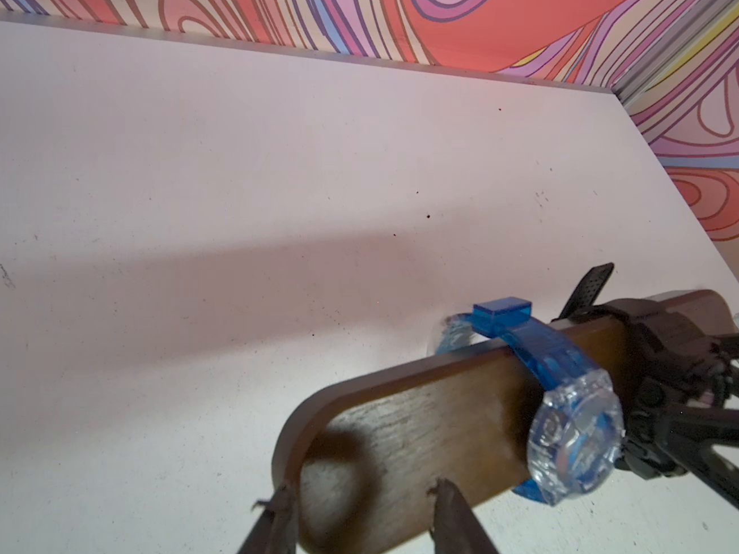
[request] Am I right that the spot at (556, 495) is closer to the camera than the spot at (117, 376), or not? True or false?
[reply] true
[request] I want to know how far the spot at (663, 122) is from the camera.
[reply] 683 mm
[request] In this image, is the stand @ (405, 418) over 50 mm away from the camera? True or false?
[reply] true
